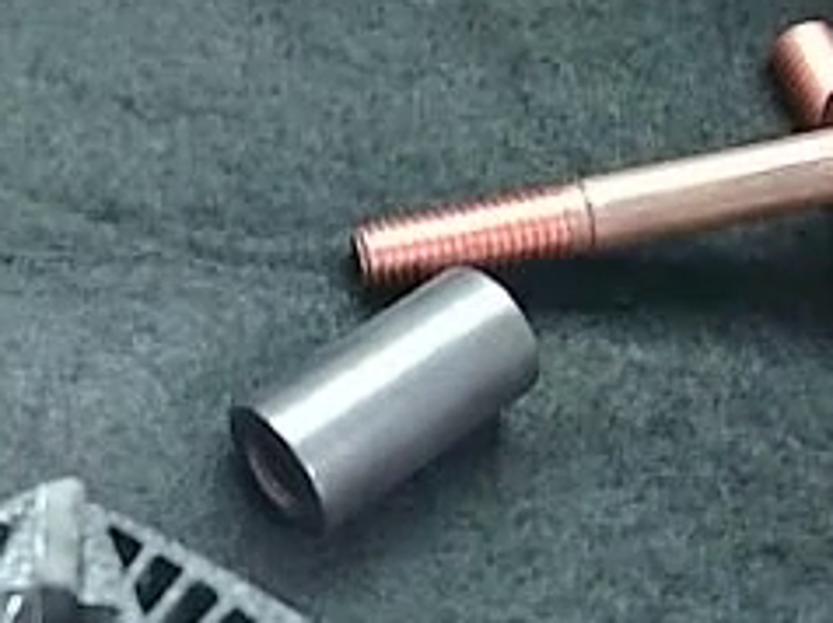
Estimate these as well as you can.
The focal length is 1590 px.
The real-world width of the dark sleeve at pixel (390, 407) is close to 1.7cm.
